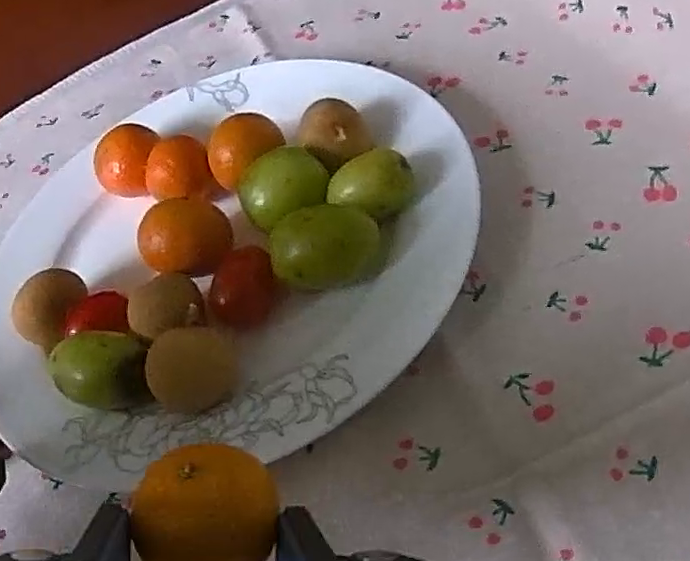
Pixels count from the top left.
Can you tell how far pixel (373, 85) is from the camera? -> 29.4 cm
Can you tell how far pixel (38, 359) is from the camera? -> 25.9 cm
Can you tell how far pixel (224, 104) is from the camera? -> 32.4 cm
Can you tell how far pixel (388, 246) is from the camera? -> 24.5 cm
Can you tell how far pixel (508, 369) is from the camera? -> 21.3 cm
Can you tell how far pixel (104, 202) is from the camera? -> 31.3 cm
